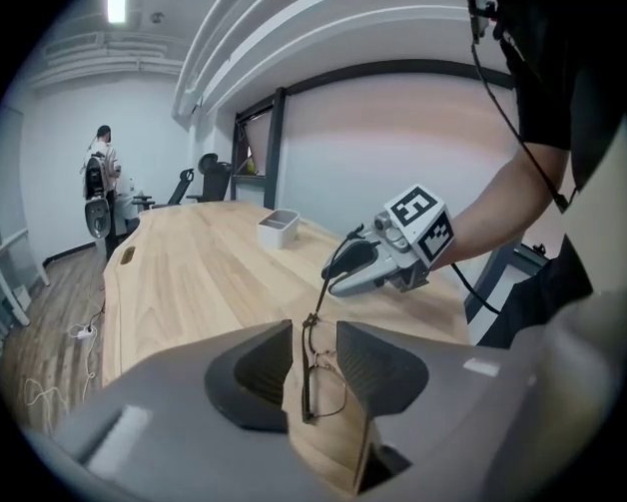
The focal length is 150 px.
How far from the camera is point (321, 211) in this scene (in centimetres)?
115.4

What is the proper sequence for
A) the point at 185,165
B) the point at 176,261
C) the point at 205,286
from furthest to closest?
the point at 185,165 > the point at 176,261 > the point at 205,286

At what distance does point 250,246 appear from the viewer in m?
0.428

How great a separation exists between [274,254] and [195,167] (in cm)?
274.1

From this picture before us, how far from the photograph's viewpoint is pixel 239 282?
27.7 cm

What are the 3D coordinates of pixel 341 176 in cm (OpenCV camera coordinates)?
(19.7, -51.9, 96.8)

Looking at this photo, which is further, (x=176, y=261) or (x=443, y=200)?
(x=443, y=200)

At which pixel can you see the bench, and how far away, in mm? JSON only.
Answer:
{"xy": [185, 286], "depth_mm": 233}

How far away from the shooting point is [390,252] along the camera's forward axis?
19.4 cm

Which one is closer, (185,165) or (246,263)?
(246,263)

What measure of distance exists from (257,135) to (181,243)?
1.821 m

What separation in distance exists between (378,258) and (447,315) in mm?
252

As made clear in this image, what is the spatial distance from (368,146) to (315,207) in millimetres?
589

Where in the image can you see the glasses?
[323,388]

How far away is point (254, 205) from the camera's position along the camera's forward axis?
1.004m

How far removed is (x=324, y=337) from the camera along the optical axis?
0.201m

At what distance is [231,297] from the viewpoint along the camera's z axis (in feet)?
0.781

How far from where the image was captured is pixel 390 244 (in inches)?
7.77

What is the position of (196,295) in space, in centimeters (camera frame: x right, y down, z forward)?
(-20.8, 8.0, 22.2)
